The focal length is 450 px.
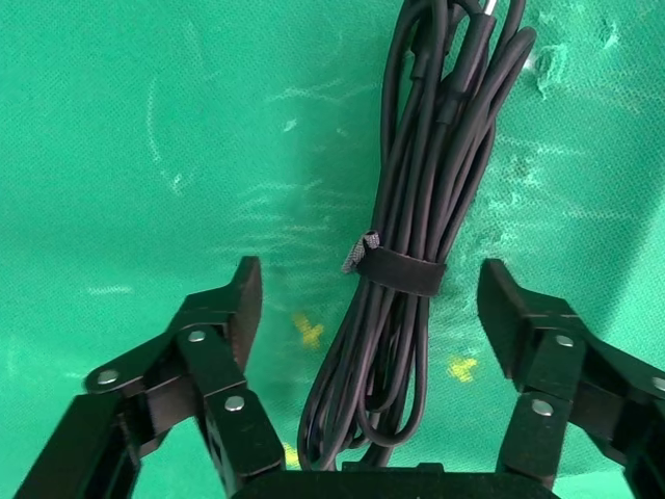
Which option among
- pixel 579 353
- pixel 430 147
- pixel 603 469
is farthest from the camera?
pixel 603 469

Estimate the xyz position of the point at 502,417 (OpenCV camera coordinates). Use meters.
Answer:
(0.072, 0.071, 0.187)

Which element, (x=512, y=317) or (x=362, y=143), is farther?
(x=362, y=143)

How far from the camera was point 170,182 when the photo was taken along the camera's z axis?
17.4 cm

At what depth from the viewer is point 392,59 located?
0.472ft

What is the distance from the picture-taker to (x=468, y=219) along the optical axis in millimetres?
167

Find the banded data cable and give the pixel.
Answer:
(421, 212)

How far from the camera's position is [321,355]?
0.187 m

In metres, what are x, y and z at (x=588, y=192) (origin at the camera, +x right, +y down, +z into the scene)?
(0.093, -0.021, 0.161)

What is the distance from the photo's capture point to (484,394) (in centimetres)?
18.5

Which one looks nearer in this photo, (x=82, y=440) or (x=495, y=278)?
(x=82, y=440)

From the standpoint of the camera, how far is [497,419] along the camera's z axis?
188 millimetres

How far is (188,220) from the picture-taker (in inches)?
6.97

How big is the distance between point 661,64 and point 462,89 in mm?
75

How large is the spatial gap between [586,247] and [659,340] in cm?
5.0

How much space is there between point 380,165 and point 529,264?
2.67 inches

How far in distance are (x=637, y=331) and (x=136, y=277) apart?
0.201 meters

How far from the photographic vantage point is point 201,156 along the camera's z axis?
6.70 inches
